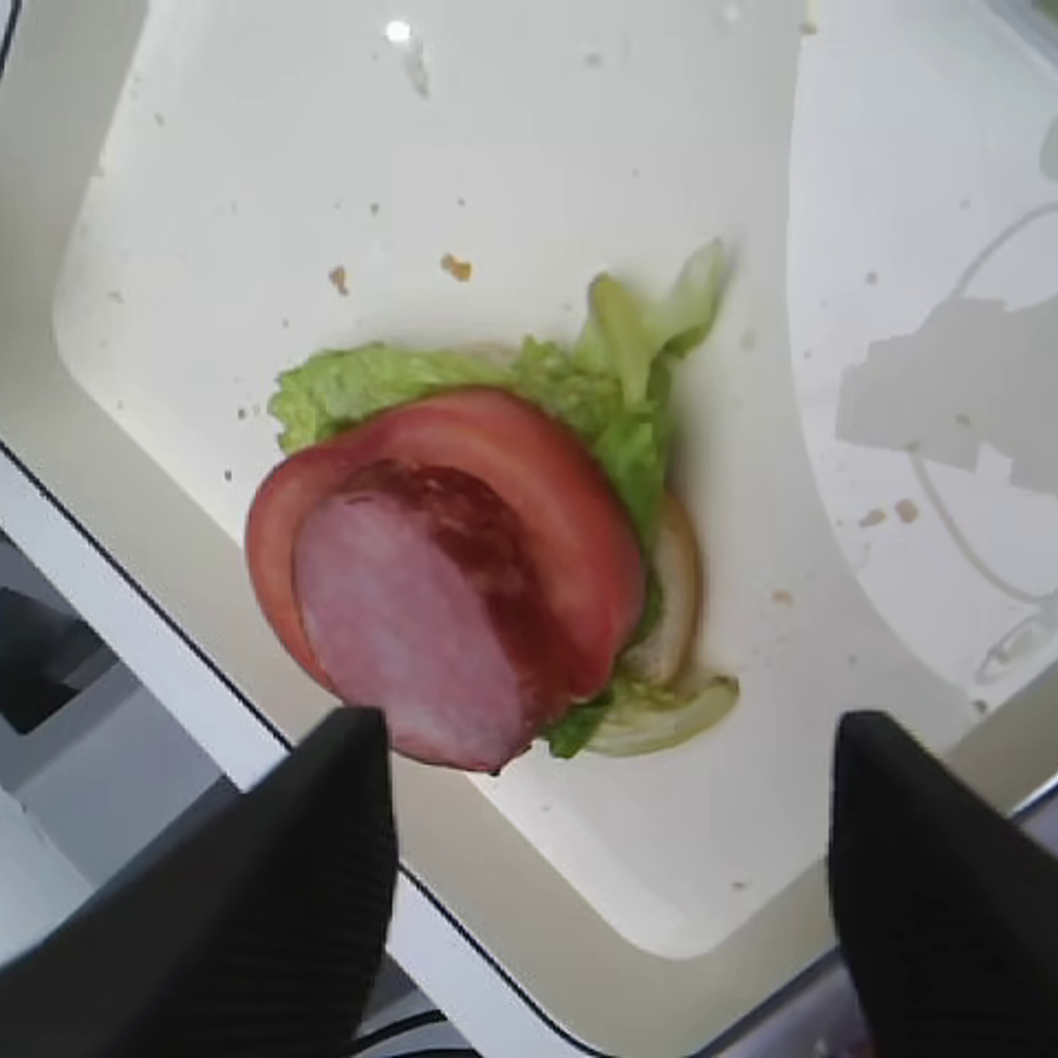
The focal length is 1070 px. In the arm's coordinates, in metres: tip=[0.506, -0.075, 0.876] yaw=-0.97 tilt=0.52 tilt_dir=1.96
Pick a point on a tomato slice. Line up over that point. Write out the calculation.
Tomato slice: at (488, 435)
Spot straight below the gripper: (865, 549)
Offset right in the image ~ -0.057 m
Offset up in the image ~ 0.022 m
Image right, in the arm's axes = (cos(yaw), sin(yaw)) = (cos(-0.97), sin(-0.97)) = (0.565, -0.825)
Image up, in the arm's axes = (-sin(yaw), cos(yaw)) = (0.825, 0.565)
Move = offset right * image right + offset up * image up = -0.057 * (0.565, -0.825) + 0.022 * (0.825, 0.565) = (-0.014, 0.059) m
Goal = tip + move = (0.506, -0.075) + (-0.014, 0.059) = (0.492, -0.016) m
Distance to move = sqrt((-0.014)**2 + 0.059**2) = 0.061 m
Lined up to begin with (within 0.02 m)? 0.061 >= 0.02, so no
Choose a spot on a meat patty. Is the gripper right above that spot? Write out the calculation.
Meat patty: at (424, 611)
Spot straight below the gripper: (865, 549)
Offset right in the image ~ -0.063 m
Offset up in the image ~ -0.008 m
Image right, in the arm's axes = (cos(yaw), sin(yaw)) = (cos(-0.97), sin(-0.97)) = (0.565, -0.825)
Image up, in the arm's axes = (-sin(yaw), cos(yaw)) = (0.825, 0.565)
Move = offset right * image right + offset up * image up = -0.063 * (0.565, -0.825) + (-0.008) * (0.825, 0.565) = (-0.042, 0.047) m
Goal = tip + move = (0.506, -0.075) + (-0.042, 0.047) = (0.464, -0.028) m
Distance to move = sqrt((-0.042)**2 + 0.047**2) = 0.063 m
Lined up (within 0.02 m)? 0.063 >= 0.02, so no
